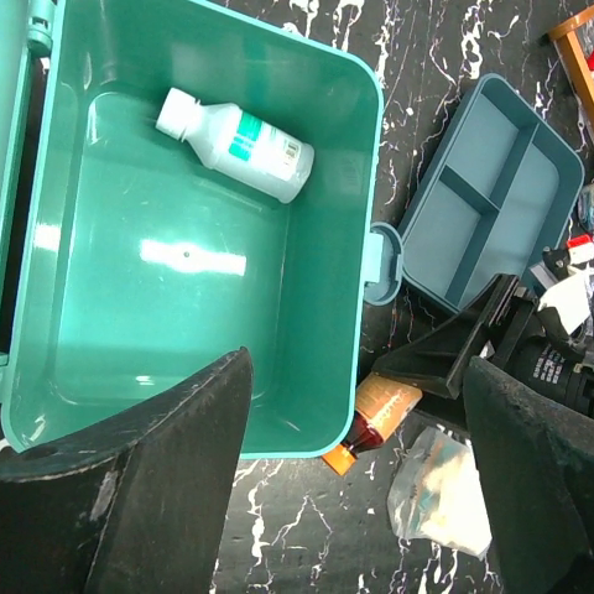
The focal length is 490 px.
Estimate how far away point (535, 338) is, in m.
0.335
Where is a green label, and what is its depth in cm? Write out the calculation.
Pixel: (250, 124)
Edge pixels: (238, 158), (253, 116)
Size in pixels = sqrt((253 - 238)^2 + (158 - 116)^2) = 45 px
Actual size: about 3.0 cm
Distance = focal length * actual size / size in pixels = 490 * 3.0 / 45 = 32.7 cm
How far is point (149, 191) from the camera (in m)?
0.325
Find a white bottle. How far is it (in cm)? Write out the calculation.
Pixel: (234, 142)
Edge pixels: (162, 108), (308, 176)
Size in pixels = sqrt((308 - 162)^2 + (176 - 108)^2) = 161 px
Actual size: about 9.9 cm
Distance = focal length * actual size / size in pixels = 490 * 9.9 / 161 = 30.1 cm
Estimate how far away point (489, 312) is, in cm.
34.0
